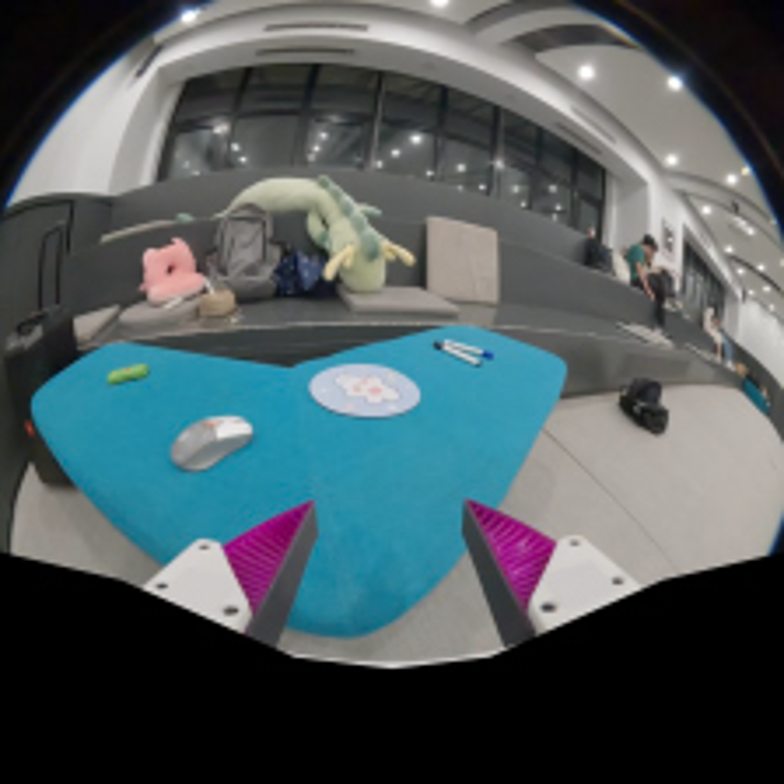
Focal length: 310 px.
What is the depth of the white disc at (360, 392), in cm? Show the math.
Physical size ~ 19.6 cm
Endpoints: (309, 392), (418, 392)
Apparent size = 418 - 309 = 109 px
Distance = focal length * physical size / apparent size = 310 * 19.6 / 109 = 55.7 cm
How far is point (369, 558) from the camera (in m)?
0.26
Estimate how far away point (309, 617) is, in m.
0.20
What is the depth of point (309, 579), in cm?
22.7
